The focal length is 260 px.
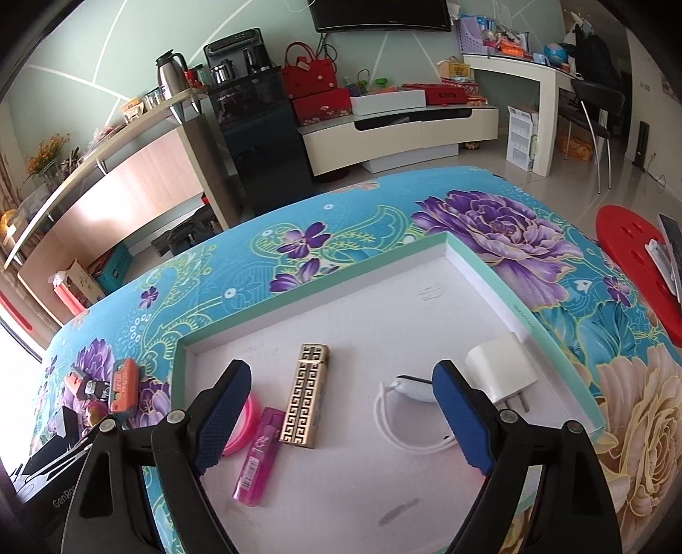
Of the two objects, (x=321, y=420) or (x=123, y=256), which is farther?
(x=123, y=256)

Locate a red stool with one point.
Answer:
(635, 256)

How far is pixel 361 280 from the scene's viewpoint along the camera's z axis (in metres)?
0.243

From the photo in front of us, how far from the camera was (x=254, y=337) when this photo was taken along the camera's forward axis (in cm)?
23.7

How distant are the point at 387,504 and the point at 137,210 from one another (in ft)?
5.259

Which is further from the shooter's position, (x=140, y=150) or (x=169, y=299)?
(x=140, y=150)

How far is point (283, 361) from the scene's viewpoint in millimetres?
213

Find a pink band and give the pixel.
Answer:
[242,426]

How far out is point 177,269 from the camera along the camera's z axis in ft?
1.094

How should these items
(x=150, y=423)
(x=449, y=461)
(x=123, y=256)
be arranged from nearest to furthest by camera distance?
(x=449, y=461), (x=150, y=423), (x=123, y=256)

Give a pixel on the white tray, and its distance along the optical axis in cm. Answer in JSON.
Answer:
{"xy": [369, 341], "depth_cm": 21.0}

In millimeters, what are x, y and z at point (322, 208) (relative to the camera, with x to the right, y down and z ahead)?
(-23, -117, 348)

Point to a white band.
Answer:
[401,416]

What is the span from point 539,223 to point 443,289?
0.183m

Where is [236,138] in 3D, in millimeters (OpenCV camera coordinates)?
(-447, -673, 927)

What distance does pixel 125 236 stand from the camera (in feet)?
3.695

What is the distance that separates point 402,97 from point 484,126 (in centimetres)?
62.6

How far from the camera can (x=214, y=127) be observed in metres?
1.062

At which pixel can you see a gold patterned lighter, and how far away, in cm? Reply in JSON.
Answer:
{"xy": [304, 401], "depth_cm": 17.1}

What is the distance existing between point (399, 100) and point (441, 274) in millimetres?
1316

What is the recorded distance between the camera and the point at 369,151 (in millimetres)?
1189

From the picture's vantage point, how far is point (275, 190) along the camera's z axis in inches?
45.70

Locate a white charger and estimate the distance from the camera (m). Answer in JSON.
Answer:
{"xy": [499, 373], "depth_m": 0.141}
